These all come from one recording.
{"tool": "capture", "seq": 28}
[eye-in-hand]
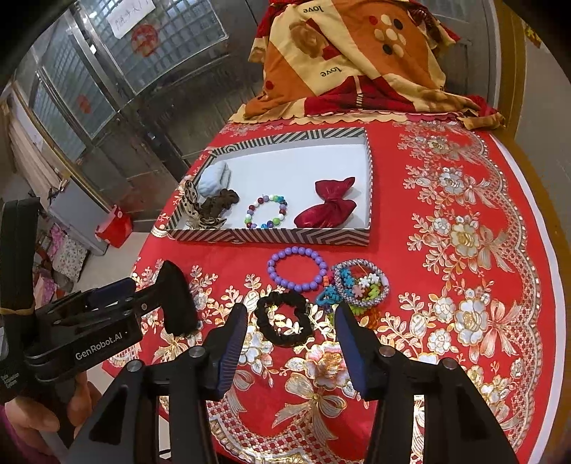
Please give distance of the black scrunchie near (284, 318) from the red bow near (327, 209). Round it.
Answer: About 14cm.
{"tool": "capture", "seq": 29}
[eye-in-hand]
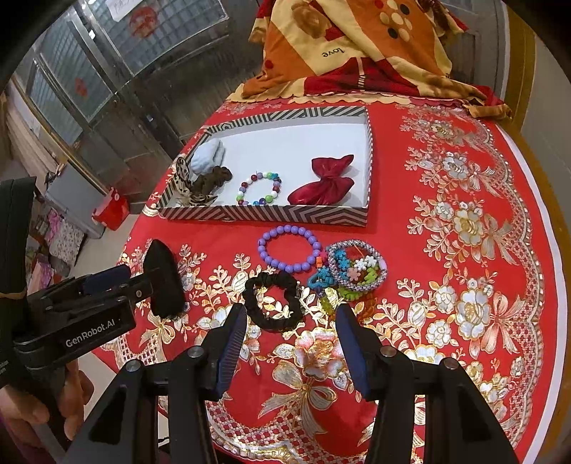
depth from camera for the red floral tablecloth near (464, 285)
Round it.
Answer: About 18cm.
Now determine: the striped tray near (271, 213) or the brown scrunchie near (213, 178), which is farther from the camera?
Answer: The brown scrunchie.
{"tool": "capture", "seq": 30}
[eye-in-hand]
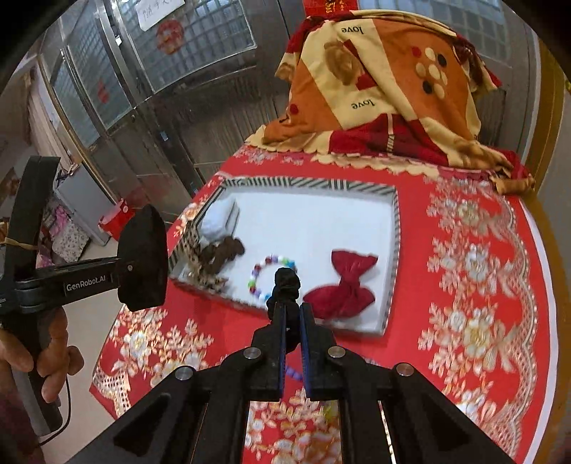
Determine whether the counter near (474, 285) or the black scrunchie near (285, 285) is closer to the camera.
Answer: The black scrunchie.
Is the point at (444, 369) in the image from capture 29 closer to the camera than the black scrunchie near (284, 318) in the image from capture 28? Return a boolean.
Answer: True
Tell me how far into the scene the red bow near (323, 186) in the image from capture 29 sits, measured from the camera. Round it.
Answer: About 25cm.
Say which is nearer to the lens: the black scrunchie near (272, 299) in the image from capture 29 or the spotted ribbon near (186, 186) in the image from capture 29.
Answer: The black scrunchie.
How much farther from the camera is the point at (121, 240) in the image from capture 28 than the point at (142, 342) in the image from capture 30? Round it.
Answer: 169cm.
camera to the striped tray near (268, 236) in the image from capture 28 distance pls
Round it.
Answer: About 28cm.
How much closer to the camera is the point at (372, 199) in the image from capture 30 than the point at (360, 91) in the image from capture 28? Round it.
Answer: 11cm.
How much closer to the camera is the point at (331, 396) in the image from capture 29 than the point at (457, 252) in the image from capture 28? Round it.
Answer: 4cm.
